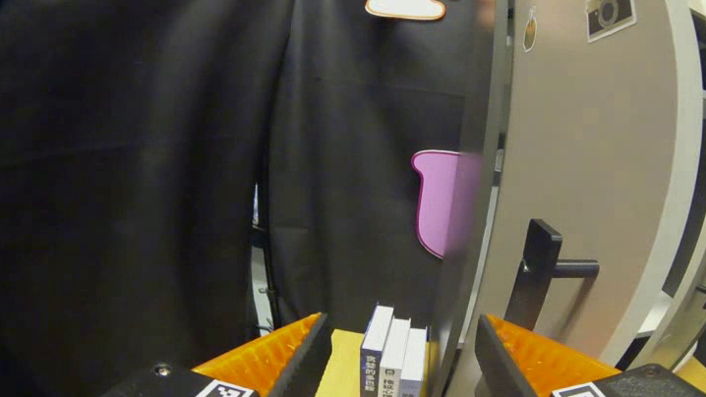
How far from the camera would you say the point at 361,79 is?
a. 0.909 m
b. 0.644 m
b
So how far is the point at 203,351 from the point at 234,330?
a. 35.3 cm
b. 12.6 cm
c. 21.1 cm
b
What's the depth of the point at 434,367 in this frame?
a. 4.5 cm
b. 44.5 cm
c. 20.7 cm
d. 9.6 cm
b
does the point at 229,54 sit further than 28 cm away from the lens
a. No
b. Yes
b
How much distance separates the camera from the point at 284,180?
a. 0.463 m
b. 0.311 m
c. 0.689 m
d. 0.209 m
c
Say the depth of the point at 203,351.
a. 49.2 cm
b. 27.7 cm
a
